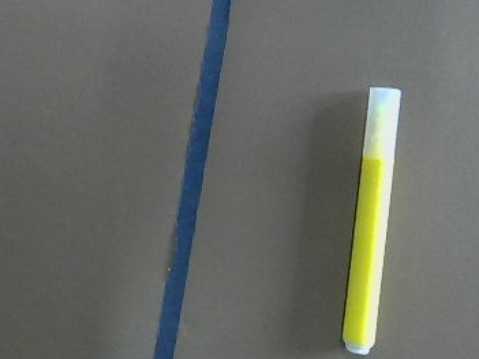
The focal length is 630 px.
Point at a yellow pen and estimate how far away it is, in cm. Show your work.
Position in the image: (381, 119)
Edges: (357, 352), (385, 88)
Apparent span = √((385 - 357)² + (352 - 88)²) = 265 px
True span ≈ 13.3 cm
Depth = focal length · true span / apparent span = 630 · 13.3 / 265 = 31.6 cm
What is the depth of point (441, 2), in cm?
32.9
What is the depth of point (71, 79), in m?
0.322
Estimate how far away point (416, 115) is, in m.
0.328
